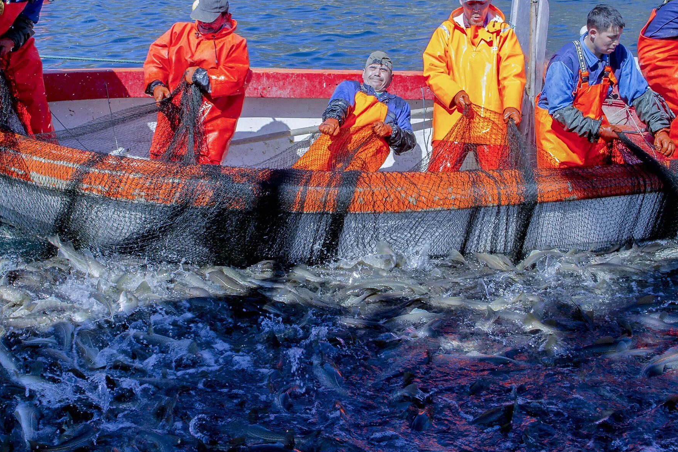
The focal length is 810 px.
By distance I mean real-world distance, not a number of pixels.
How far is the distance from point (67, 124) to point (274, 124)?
2025 millimetres

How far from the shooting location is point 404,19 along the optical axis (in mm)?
16622

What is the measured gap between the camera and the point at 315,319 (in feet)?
18.0

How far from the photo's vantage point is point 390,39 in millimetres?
15029

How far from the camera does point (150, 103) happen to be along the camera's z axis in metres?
7.35

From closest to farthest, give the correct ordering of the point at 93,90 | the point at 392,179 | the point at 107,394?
the point at 107,394, the point at 392,179, the point at 93,90

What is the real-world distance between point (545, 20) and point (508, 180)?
7.10 feet

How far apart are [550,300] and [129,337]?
287cm

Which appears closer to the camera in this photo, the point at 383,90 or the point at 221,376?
the point at 221,376

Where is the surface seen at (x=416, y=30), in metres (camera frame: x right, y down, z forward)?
(1.54, -3.89, 15.77)

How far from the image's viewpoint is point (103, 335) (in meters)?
5.32

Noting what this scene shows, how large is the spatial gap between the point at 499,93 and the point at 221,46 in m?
2.28

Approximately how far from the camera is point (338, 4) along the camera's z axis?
1832 cm

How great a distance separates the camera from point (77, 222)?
18.9 ft

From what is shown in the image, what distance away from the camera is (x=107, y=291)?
5.69 metres

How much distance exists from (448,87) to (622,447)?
305 cm

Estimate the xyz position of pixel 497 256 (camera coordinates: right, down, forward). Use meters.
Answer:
(1.16, 0.22, 5.93)

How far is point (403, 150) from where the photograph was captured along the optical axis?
21.3 ft

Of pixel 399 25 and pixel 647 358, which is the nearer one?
pixel 647 358

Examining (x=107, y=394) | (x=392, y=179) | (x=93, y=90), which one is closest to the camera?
(x=107, y=394)

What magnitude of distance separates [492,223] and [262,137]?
300 centimetres

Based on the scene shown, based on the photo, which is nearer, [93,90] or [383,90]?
[383,90]

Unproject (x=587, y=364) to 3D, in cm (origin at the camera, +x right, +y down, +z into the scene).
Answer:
(154, 86, 505)
